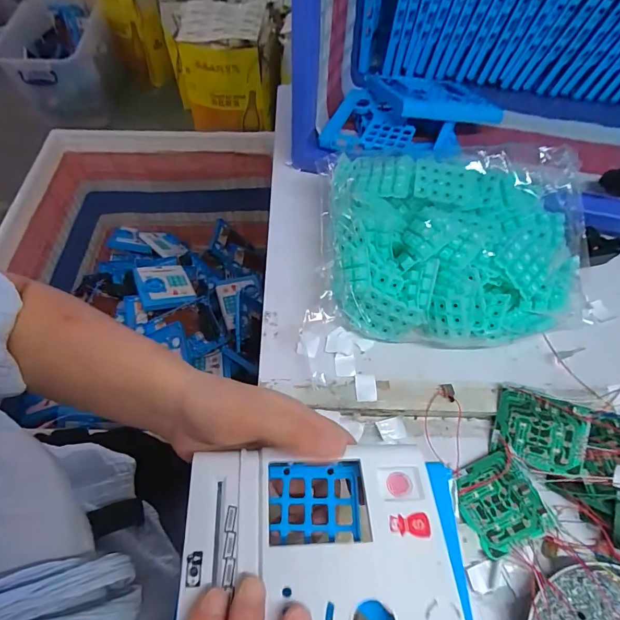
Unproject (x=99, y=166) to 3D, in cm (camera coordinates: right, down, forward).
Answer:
(-59.8, -40.0, 110.6)

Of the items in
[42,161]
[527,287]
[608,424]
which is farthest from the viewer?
[42,161]

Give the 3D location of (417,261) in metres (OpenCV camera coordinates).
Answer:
(0.108, -0.046, 0.402)

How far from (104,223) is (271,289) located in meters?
0.999

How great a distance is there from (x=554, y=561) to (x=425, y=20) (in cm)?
73.5

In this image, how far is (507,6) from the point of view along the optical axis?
0.616 m

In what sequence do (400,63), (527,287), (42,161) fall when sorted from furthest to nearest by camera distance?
1. (42,161)
2. (400,63)
3. (527,287)

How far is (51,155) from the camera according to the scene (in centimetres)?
106.5

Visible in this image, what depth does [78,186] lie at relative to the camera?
1.122 metres

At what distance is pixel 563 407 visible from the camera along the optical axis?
36.4cm

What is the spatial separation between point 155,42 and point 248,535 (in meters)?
2.073

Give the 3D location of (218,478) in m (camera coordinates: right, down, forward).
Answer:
(-0.055, 0.101, 0.220)

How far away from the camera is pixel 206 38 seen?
133.9 centimetres

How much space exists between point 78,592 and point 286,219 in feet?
1.433

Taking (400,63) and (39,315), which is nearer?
(39,315)

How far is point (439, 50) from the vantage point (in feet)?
2.207

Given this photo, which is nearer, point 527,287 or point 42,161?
point 527,287

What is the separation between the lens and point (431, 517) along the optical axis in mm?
213

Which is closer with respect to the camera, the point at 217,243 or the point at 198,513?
the point at 198,513

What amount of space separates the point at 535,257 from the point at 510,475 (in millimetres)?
221

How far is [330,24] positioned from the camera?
492mm

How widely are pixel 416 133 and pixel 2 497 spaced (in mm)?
609

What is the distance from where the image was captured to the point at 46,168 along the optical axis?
1057mm
